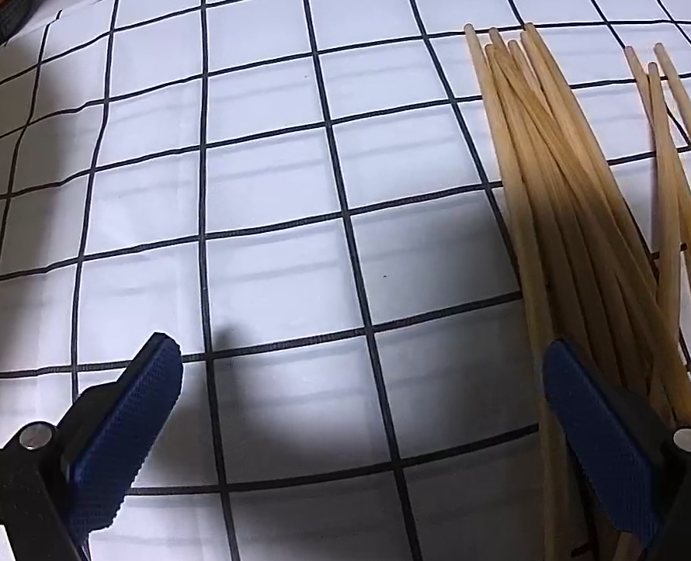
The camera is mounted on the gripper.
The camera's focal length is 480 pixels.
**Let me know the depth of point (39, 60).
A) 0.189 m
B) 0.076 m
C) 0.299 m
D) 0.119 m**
A

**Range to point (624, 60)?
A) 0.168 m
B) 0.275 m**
A

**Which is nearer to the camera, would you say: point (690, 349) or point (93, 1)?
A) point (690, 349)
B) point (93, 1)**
A

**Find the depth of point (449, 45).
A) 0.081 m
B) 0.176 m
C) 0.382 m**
B

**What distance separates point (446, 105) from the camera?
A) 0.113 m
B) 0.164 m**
B

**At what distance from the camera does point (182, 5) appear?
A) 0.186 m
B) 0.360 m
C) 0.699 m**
A

